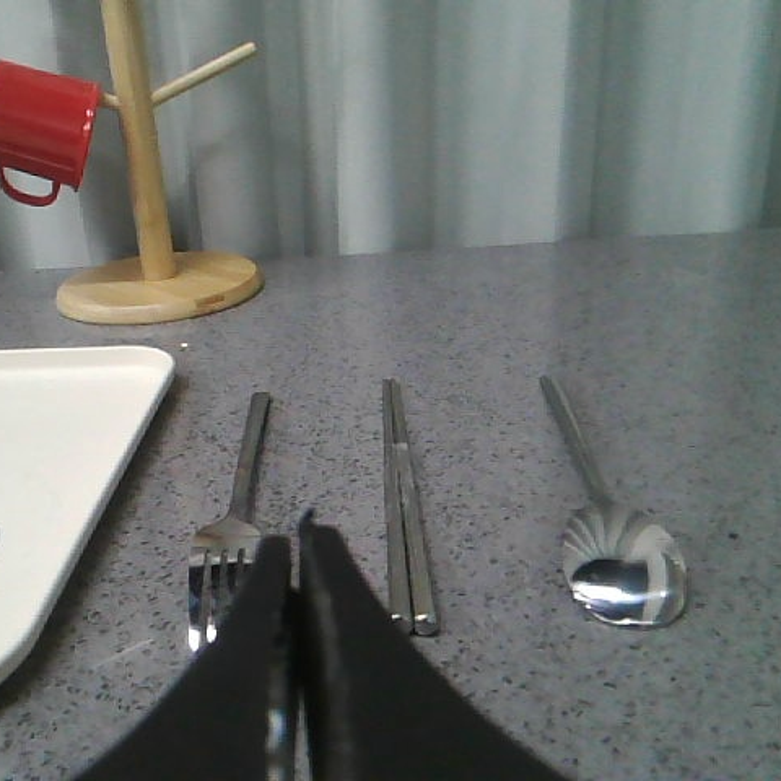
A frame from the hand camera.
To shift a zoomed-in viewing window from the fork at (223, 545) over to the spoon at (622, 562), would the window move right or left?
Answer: right
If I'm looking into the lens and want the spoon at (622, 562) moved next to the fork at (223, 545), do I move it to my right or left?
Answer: right
